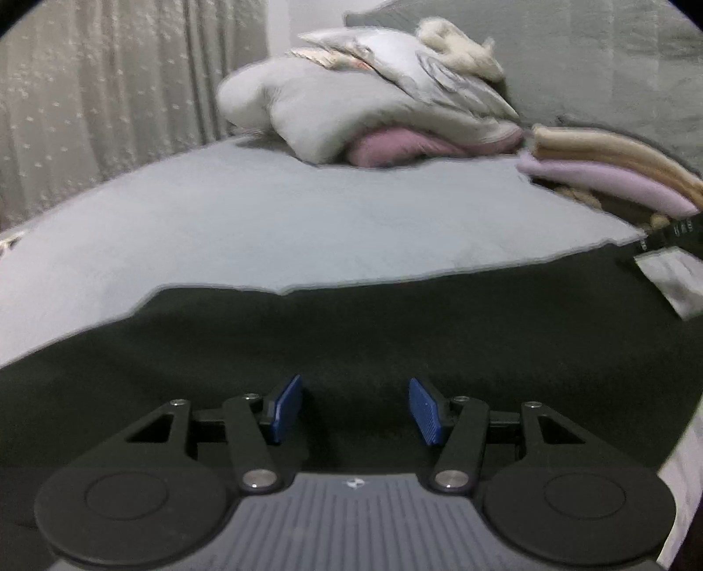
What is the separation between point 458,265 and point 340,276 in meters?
0.121

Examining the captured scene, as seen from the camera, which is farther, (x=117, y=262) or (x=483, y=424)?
(x=117, y=262)

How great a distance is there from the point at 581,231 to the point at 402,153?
384 millimetres

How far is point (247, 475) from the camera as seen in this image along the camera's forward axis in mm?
59

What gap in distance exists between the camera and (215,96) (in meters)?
1.832

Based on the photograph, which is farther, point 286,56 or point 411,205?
point 286,56

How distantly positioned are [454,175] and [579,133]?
26.5cm

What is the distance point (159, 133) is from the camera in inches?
68.49

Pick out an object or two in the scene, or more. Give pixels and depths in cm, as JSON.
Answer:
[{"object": "grey bed sheet", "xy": [286, 220], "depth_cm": 44.5}, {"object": "black garment", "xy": [374, 334], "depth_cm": 18.2}]

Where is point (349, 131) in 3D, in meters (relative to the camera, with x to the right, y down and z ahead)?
(-0.012, -0.357, 0.610)

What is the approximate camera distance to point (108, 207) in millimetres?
671

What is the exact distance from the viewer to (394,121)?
0.599 meters

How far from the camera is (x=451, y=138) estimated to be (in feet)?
2.165

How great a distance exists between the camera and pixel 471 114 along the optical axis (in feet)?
2.182

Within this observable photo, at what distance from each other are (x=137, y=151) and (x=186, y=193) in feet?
5.720

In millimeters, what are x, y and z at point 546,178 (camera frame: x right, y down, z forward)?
(364, -240, 512)

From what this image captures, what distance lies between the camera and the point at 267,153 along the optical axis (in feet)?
2.882
